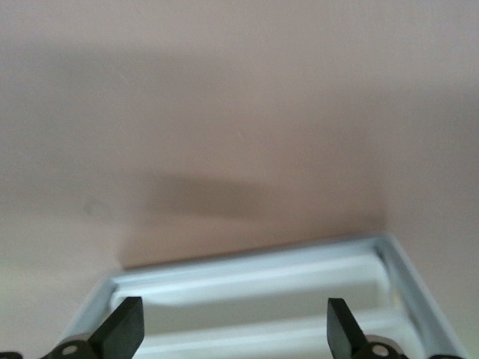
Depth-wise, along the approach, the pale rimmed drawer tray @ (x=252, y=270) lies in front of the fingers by 13 cm.
